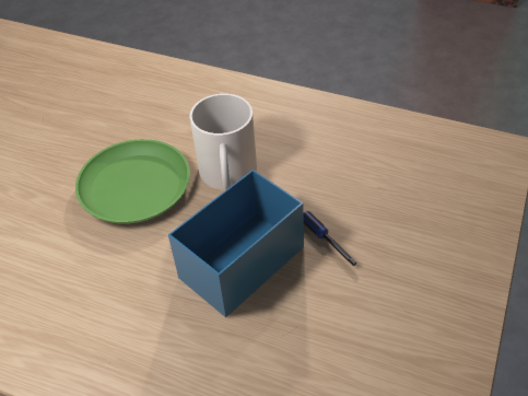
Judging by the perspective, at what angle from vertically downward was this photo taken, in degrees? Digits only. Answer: 42
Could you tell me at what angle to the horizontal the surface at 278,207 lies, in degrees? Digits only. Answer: 90
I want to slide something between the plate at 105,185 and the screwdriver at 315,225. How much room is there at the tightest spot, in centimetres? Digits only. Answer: 16.4
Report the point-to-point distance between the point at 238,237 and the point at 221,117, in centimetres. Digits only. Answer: 18.3
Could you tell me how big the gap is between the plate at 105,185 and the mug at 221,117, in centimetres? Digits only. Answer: 1.2
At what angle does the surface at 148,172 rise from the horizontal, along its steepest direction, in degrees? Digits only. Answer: 0
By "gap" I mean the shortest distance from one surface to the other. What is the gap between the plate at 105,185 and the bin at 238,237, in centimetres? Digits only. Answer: 8.3
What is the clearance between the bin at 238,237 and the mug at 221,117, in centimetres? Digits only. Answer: 3.3
